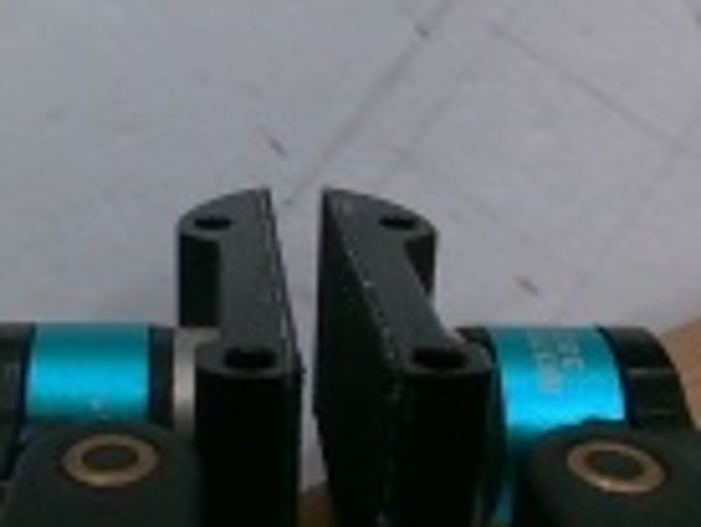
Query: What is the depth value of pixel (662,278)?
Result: roughly 0.127 m
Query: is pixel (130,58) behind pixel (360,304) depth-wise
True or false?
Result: true
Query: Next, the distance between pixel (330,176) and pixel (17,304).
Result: roughly 0.038 m
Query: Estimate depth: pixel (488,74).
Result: roughly 0.133 m
